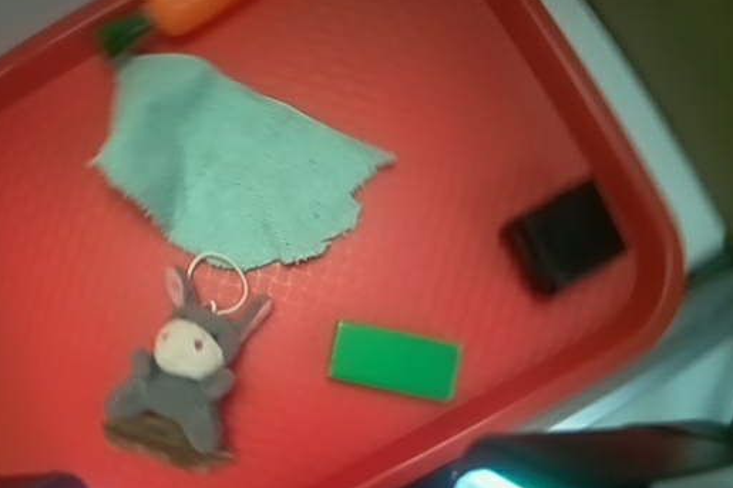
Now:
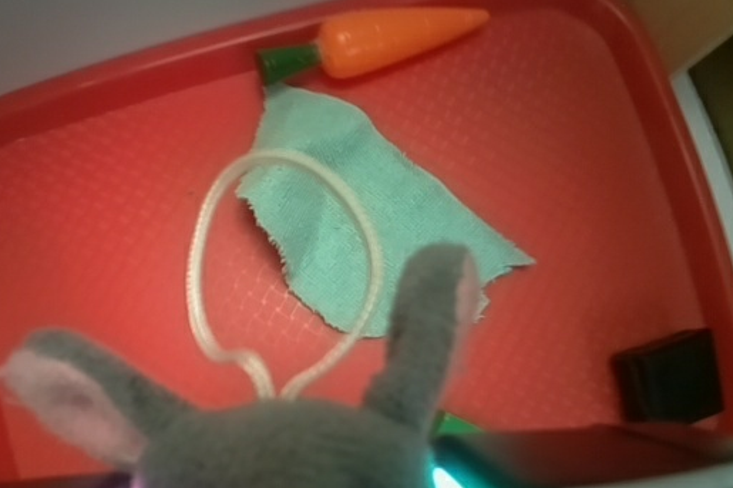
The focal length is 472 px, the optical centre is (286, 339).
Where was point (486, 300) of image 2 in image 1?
[358, 206]
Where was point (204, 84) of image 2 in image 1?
[59, 77]
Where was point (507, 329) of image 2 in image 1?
[387, 229]
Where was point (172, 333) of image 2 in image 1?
[76, 308]
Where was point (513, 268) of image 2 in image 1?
[378, 169]
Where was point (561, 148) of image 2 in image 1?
[405, 44]
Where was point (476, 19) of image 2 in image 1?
out of view
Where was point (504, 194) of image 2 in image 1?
[357, 101]
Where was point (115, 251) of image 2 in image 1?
[11, 246]
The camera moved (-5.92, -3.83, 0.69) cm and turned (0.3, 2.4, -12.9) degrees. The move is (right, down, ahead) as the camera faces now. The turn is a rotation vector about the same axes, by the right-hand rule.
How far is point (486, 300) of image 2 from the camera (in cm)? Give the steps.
Same point in image 1: (358, 206)
Lens distortion: small
Without the rotation = (358, 206) rotated by (-0.3, -2.4, 12.9) degrees = (365, 227)
Parallax in x = 365 - 486 = -121 px
Pixels from centre = 365 - 286 = 79 px
Depth = (focal length * move right - pixels from centre * move ahead) / parallax = (472 * (-5.92) - 79 * 0.69) / (-121) = (-2794.24 - 54.51) / (-121) = -2848.75 / (-121) = 23.5 cm
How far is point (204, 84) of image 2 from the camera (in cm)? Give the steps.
Same point in image 1: (59, 77)
Lens distortion: too large to triangulate
Depth by eye ≈ 24.4 cm
